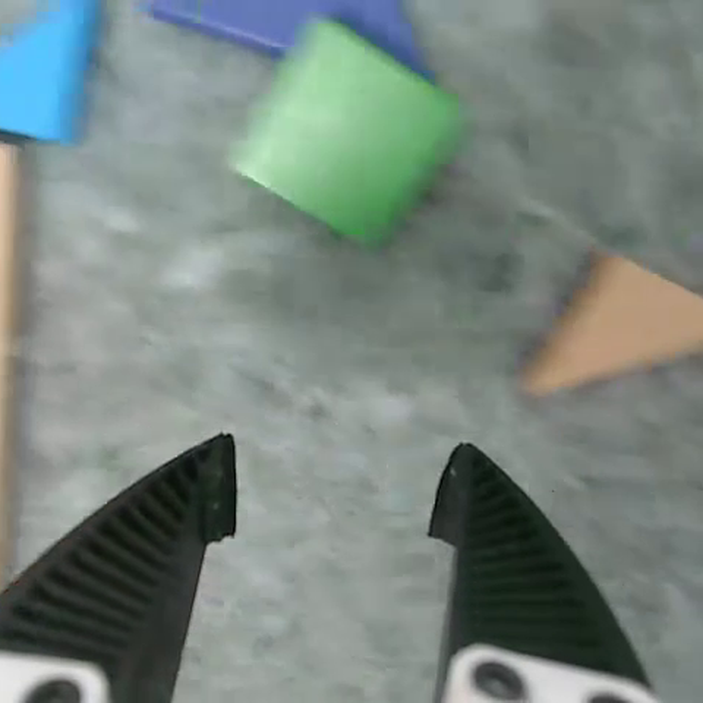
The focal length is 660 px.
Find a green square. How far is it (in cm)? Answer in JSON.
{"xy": [353, 123], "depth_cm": 13.5}
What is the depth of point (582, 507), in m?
0.158
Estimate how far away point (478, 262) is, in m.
0.151
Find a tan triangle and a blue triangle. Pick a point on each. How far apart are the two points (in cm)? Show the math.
Tan triangle: at (621, 321), depth ≈ 14.0 cm
Blue triangle: at (21, 73), depth ≈ 14.5 cm
Gap across the image ≈ 14.0 cm
Depth gap = 14.5 - 14.0 = 0.5 cm
Distance = sqrt(gap across the image^2 + depth gap^2) = sqrt(14.0^2 + 0.5^2) = 14.0 cm
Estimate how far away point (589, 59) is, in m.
0.142
